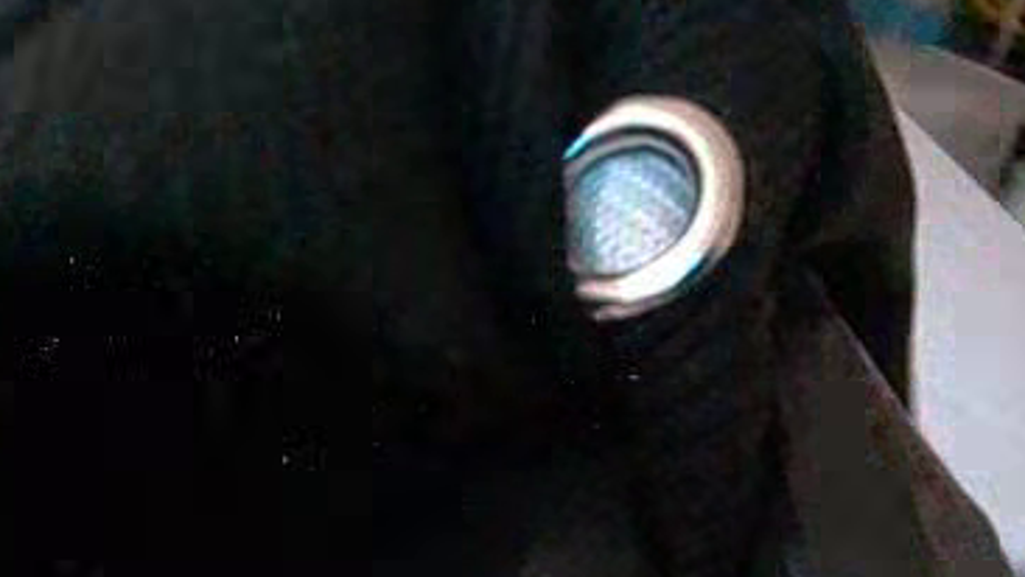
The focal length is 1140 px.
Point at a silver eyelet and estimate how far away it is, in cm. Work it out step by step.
Location: (653, 175)
Endpoints: (651, 98), (658, 303)
Size in the image = sqrt((658 - 651)^2 + (303 - 98)^2) = 205 px
True size: about 1.2 cm
Distance from the camera = focal length * true size / size in the image = 1140 * 1.2 / 205 = 6.7 cm
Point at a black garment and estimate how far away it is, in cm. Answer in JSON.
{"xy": [51, 287], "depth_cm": 6.0}
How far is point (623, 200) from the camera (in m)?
0.068
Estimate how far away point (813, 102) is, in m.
0.076
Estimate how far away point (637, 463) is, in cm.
6.4
